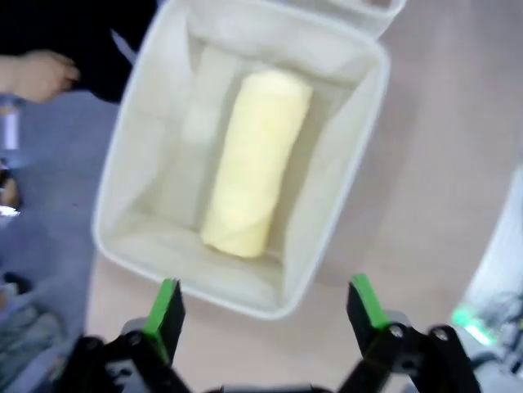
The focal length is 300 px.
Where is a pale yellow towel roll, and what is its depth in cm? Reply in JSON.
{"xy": [271, 106], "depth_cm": 30.4}
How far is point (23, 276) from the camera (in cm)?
135.8
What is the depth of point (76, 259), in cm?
131.4
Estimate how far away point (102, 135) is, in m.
1.21
